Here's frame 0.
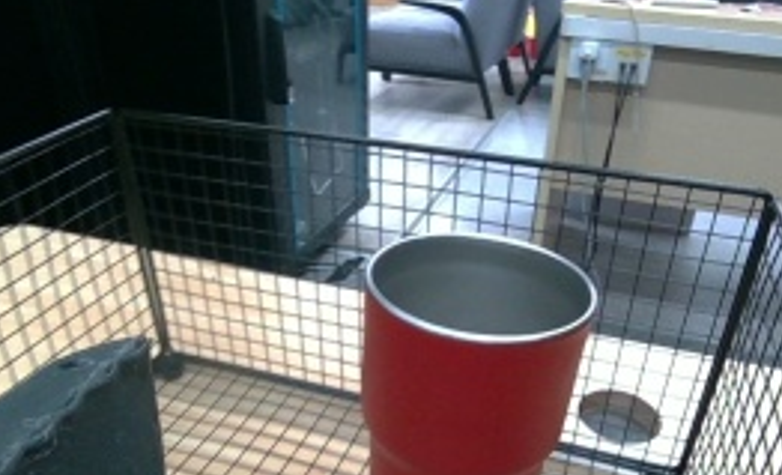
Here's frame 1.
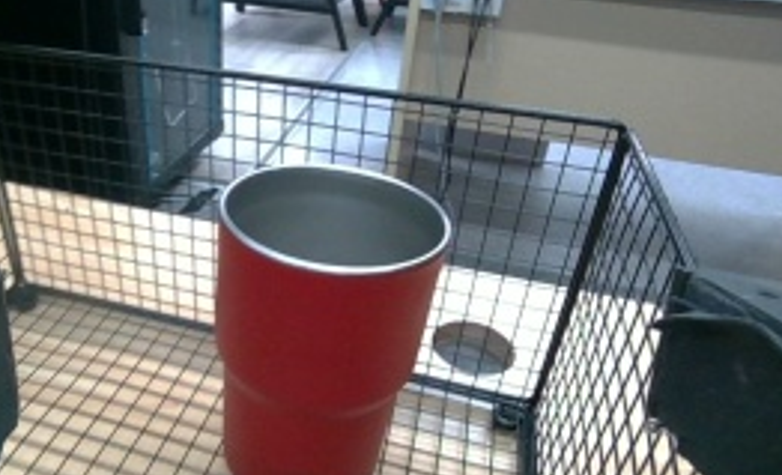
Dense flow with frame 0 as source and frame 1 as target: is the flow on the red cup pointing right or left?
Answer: left
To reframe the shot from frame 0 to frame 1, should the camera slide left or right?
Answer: right
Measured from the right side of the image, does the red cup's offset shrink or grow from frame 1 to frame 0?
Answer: shrink
